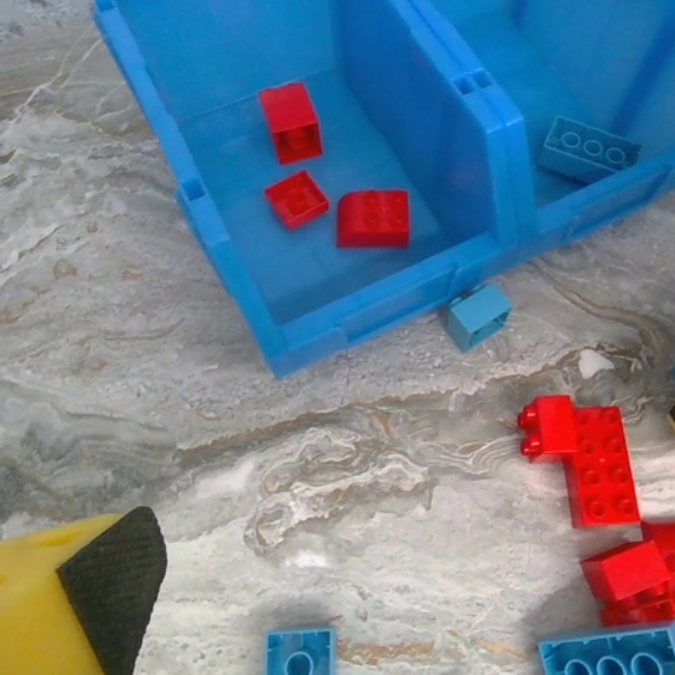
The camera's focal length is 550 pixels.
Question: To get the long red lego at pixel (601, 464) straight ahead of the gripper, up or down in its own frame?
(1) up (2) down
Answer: (2)

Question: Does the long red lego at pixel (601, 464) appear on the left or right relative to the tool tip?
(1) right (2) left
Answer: (1)

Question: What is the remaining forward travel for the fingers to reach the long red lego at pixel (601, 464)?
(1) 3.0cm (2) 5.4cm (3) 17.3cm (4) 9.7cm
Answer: (3)

